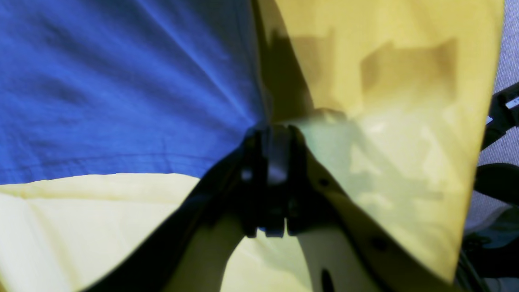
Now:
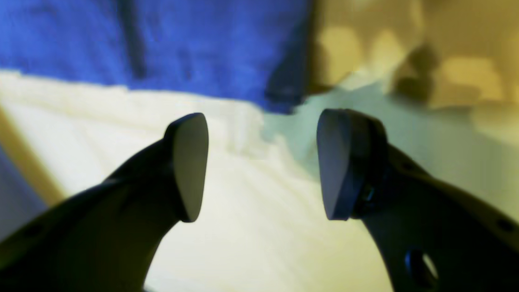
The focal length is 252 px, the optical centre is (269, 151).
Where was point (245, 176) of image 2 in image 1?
hidden
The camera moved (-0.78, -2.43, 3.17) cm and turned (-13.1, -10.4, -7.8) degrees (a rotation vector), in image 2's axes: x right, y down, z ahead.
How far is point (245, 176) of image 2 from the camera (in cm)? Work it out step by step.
Same point in image 1: hidden, so can't triangulate
Estimated depth ≈ 19.3 cm
